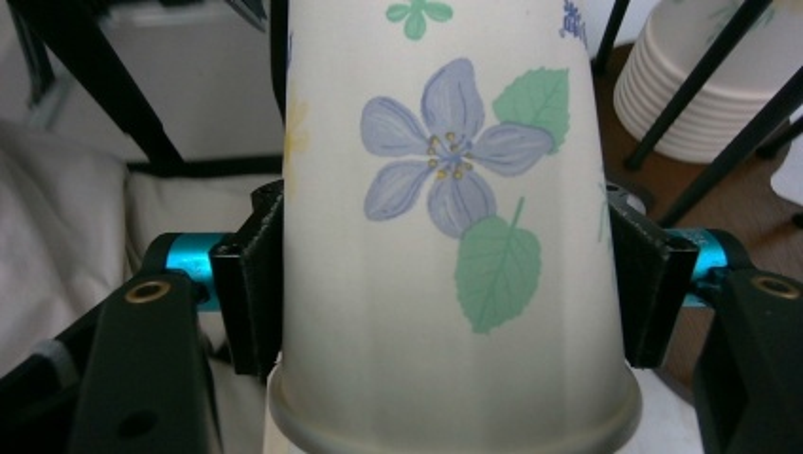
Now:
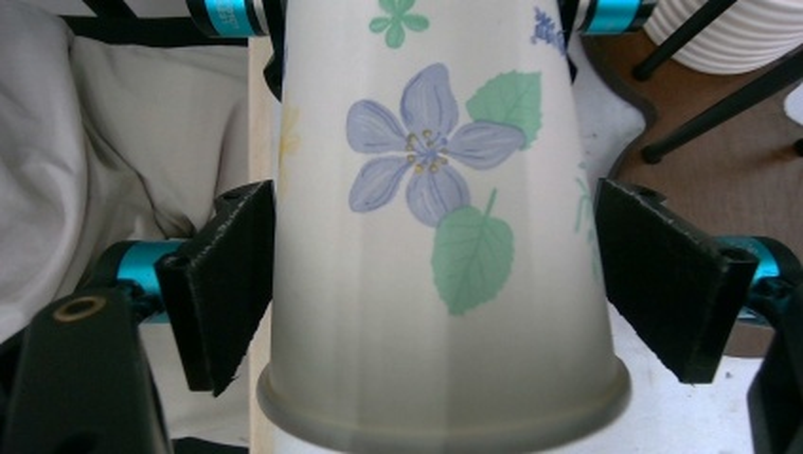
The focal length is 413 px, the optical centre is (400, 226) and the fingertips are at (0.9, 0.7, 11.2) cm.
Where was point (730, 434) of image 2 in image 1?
out of view
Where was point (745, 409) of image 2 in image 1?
out of view
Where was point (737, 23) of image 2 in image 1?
[703, 115]
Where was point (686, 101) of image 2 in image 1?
[678, 186]
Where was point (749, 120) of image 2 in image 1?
[741, 198]
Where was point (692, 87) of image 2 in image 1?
[680, 175]
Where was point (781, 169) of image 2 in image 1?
[786, 241]
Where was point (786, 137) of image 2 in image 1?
[782, 212]
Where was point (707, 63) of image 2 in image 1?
[687, 153]
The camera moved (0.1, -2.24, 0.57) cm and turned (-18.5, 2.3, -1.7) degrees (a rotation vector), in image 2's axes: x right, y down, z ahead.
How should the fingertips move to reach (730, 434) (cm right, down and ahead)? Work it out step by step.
In image 1: out of view, so can't triangulate
Depth by eye ≈ 17.1 cm
Right of the camera ≈ 13.8 cm
Down from the camera ≈ 8.7 cm
Offset = (right, down, depth) − fingertips = (13.8, 8.7, 17.1) − (0.9, 0.7, 11.2) = (12.9, 8.0, 5.9) cm
Between the fingers? no
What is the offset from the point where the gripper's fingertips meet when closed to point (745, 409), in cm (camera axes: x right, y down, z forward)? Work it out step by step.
In image 1: out of view, so can't triangulate
Depth by eye ≈ 17.1 cm
Right of the camera ≈ 14.4 cm
Down from the camera ≈ 7.7 cm
Offset = (right, down, depth) − fingertips = (14.4, 7.7, 17.1) − (0.9, 0.7, 11.2) = (13.5, 7.0, 5.9) cm
Between the fingers? no
